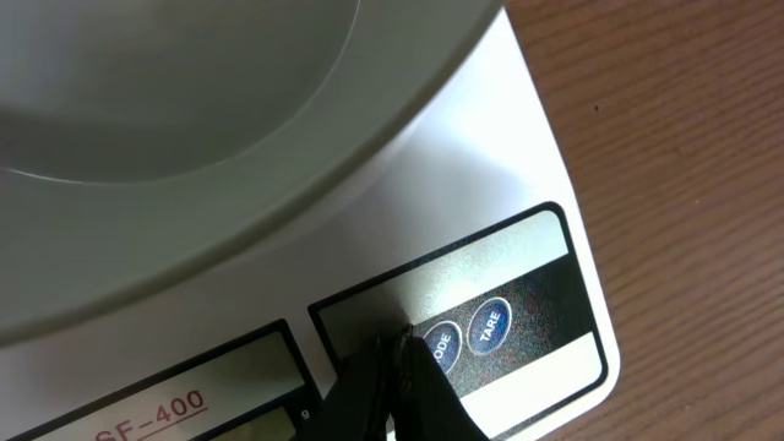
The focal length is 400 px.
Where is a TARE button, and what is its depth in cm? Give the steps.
Location: (491, 325)
Opposite edges: (478, 355), (500, 298)
Size in pixels = √((500 − 478)² + (355 − 298)²) = 61 px
True size ≈ 1.6 cm
Distance from the camera = focal length × true size / size in pixels = 400 × 1.6 / 61 = 10.5 cm
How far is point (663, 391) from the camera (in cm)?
13.2
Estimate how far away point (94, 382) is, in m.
0.083
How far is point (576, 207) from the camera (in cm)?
10.4
